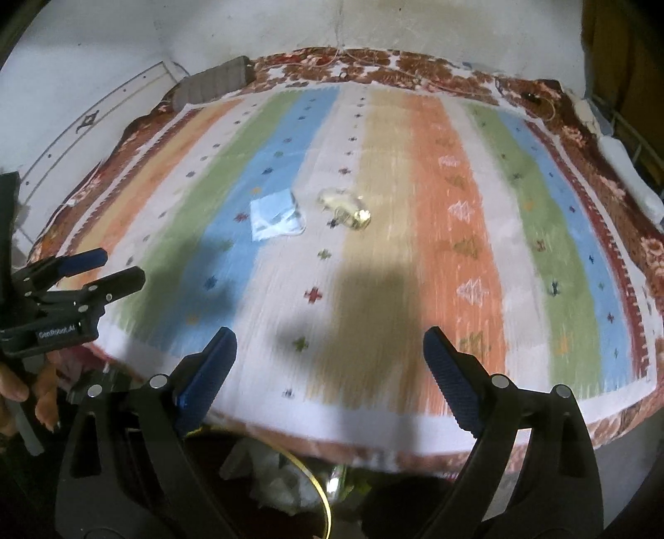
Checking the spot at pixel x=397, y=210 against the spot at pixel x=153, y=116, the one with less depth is the spot at pixel x=397, y=210.
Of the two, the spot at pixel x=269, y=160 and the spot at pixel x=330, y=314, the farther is the spot at pixel x=269, y=160.
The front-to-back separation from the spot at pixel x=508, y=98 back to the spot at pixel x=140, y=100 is 19.3 centimetres.
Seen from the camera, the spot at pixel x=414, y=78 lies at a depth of 69.6 centimetres.
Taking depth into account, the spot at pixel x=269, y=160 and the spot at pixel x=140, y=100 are 107.5 centimetres apart.
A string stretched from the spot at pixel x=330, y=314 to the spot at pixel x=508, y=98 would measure 98.9 centimetres.
